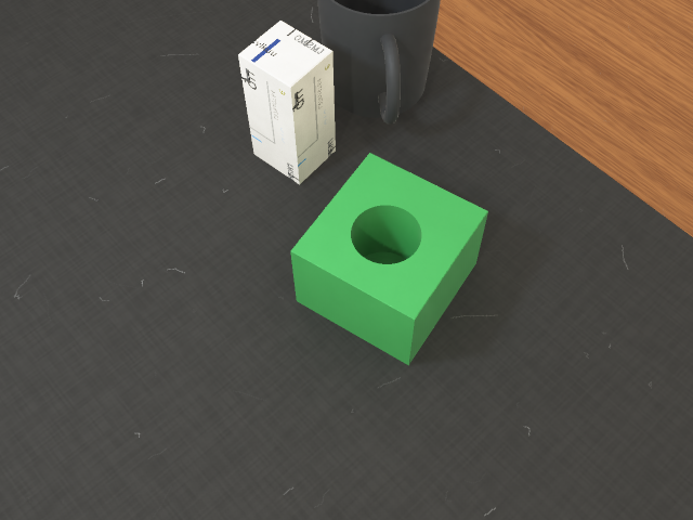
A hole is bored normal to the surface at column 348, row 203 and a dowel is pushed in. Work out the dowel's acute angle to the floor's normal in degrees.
0

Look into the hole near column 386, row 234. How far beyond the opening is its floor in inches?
2

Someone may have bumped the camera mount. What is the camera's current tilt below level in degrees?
58

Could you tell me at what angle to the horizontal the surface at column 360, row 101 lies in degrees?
86

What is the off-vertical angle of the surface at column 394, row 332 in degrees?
0

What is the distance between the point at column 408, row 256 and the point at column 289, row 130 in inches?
5

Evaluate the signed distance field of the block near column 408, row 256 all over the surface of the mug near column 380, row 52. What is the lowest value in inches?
2

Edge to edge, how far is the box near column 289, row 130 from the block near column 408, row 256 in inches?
2

